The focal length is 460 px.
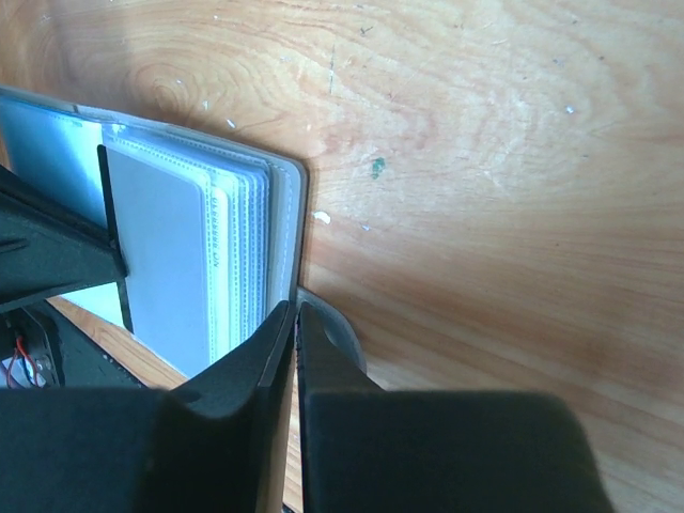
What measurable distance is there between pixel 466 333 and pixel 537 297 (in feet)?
0.068

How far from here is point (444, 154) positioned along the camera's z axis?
0.107 meters

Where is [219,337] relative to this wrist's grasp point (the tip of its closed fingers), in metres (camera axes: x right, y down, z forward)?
(-0.028, 0.010, 0.013)

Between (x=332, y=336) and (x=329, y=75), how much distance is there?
0.075 m

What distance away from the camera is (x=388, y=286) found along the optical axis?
0.128m

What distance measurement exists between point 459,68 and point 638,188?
0.042 meters

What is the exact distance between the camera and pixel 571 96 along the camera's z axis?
88 mm

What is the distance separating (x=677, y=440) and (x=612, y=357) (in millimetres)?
19

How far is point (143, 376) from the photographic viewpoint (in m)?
0.267

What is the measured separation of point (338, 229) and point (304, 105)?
0.119 ft

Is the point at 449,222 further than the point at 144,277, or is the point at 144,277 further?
the point at 144,277

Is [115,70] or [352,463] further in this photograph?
[115,70]

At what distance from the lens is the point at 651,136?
0.269 ft

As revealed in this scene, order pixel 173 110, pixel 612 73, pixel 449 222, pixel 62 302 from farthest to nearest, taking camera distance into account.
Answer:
pixel 62 302 > pixel 173 110 > pixel 449 222 > pixel 612 73

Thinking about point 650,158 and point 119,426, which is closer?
point 119,426

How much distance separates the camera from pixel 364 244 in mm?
129

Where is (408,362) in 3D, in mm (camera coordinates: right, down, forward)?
(19, 30, 132)

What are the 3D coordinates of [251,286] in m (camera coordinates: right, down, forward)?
(-0.029, 0.010, 0.146)

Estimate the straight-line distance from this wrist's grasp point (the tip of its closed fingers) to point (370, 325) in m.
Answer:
0.026

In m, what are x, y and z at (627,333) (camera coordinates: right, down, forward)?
(0.056, 0.015, 0.094)

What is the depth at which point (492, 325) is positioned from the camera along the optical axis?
0.112 meters

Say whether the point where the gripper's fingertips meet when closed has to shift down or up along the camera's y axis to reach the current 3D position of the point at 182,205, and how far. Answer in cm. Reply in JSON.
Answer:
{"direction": "up", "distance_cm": 3.5}

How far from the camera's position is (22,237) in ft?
0.544

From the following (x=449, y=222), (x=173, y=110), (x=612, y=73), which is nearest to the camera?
(x=612, y=73)

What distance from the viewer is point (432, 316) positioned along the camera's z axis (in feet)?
0.400

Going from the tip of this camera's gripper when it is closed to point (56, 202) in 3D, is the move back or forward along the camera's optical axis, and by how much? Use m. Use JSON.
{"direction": "forward", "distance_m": 0.029}
